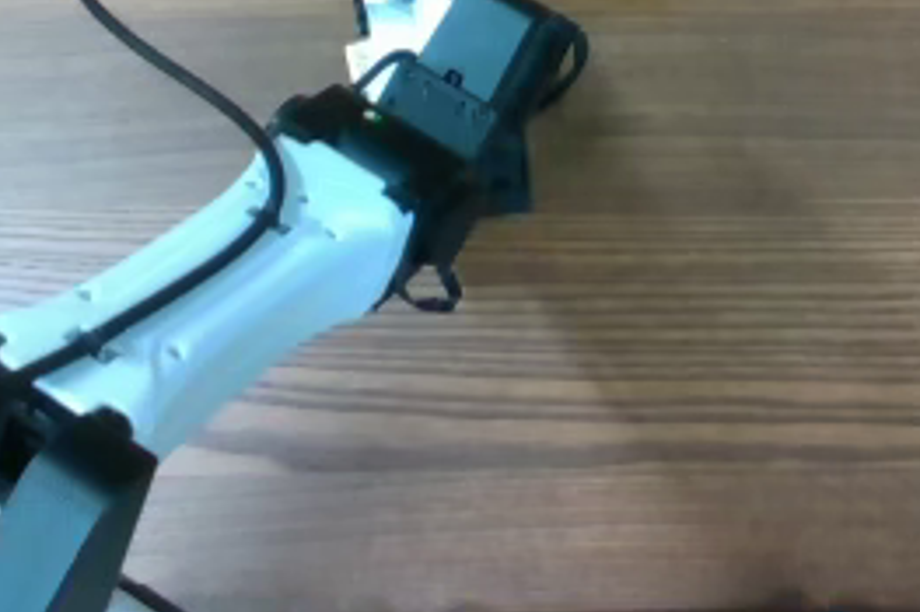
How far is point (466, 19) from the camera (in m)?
0.683
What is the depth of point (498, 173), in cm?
81.0
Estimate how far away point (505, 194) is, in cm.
81.2
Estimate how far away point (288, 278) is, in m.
0.544
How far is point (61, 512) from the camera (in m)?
0.430
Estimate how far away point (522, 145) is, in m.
0.810
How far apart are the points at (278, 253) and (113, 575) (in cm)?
12.8
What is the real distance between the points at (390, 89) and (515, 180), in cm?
14.1
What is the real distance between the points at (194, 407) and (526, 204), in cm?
32.3
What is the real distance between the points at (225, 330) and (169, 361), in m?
0.028
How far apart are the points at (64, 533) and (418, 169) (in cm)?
22.5
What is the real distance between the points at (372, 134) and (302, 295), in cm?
9.2
